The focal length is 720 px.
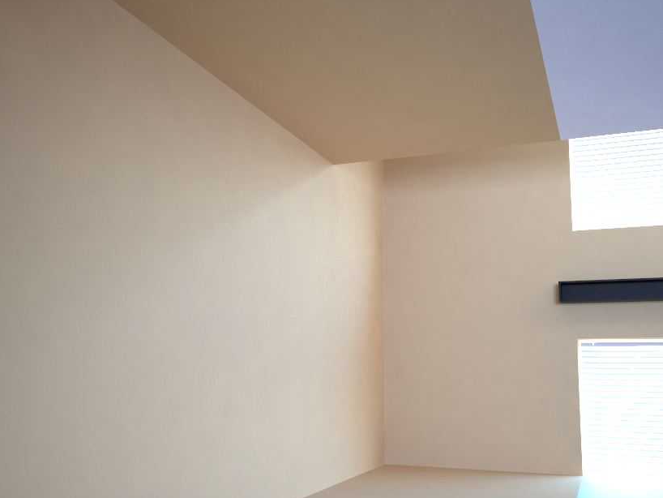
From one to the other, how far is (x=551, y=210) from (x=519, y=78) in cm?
318

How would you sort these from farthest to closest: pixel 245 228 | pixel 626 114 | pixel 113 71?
pixel 626 114, pixel 245 228, pixel 113 71

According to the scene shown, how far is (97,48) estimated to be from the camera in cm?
376

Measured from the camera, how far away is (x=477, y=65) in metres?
4.76

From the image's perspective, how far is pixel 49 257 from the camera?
3.33m

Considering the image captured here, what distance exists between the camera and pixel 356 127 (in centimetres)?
595

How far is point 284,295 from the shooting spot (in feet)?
19.0

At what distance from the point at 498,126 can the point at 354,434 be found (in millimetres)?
3307

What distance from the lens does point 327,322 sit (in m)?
6.62

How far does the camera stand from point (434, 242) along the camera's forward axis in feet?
27.1

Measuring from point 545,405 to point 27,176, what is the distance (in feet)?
19.6

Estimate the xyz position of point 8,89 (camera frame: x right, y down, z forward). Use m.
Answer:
(-1.43, -0.70, 3.16)

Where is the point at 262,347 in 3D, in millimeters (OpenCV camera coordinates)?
(-519, 738, 5342)

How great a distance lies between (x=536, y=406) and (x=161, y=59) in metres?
5.35

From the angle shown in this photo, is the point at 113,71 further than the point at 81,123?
Yes

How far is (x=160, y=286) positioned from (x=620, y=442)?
558cm

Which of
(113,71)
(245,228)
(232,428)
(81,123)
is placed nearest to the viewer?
(81,123)

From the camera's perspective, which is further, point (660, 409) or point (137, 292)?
point (660, 409)

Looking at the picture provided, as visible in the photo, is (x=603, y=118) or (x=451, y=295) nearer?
(x=603, y=118)

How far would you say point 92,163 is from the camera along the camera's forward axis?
366 cm

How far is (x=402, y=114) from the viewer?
5655 millimetres

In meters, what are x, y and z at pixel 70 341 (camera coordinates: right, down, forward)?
(-1.26, 0.44, 3.42)

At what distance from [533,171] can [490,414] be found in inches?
106
